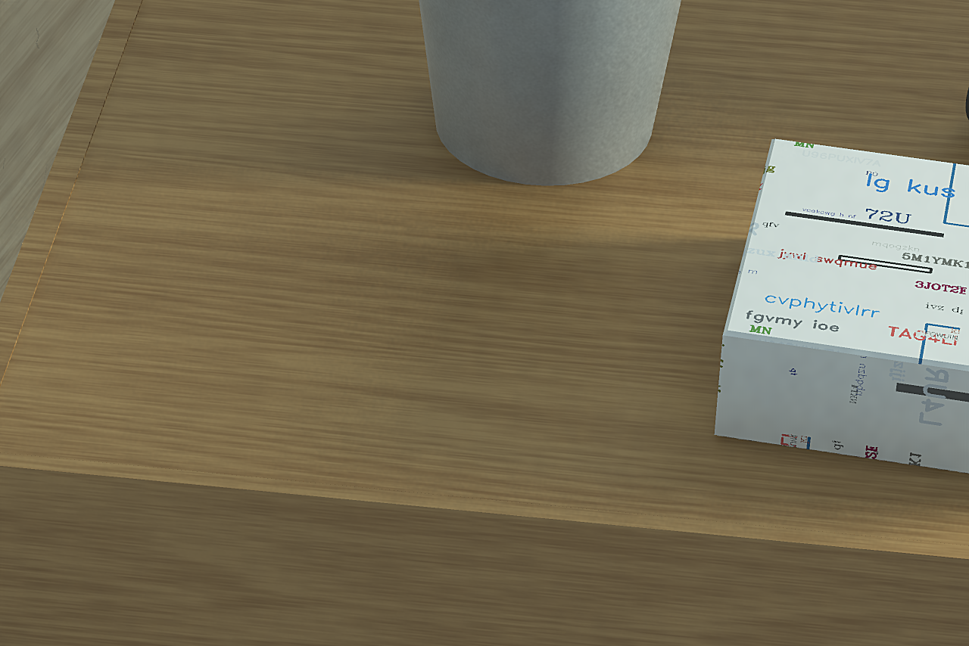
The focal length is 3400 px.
Prompt: Please report the distance between the lens and the point at (331, 517).
Response: Depth: 0.675 meters.

Prompt: Please report the distance between the lens and the point at (531, 250).
Response: Depth: 0.738 meters.

Prompt: Please report the distance between the lens and the point at (698, 155).
Response: Depth: 0.767 meters.

Prompt: Please report the distance between the lens and the point at (693, 625).
Response: Depth: 0.681 meters.

Prompt: Please report the distance between the lens and the point at (236, 524).
Response: Depth: 0.679 meters.

Prompt: Please report the distance between the lens and the point at (193, 79).
Response: Depth: 0.787 meters.

Prompt: Depth to the point at (596, 179), please.
Response: Close to 0.759 meters.

Prompt: Measure how far the point at (236, 524) and the point at (193, 79) are from each other.
Response: Straight line: 0.146 meters.

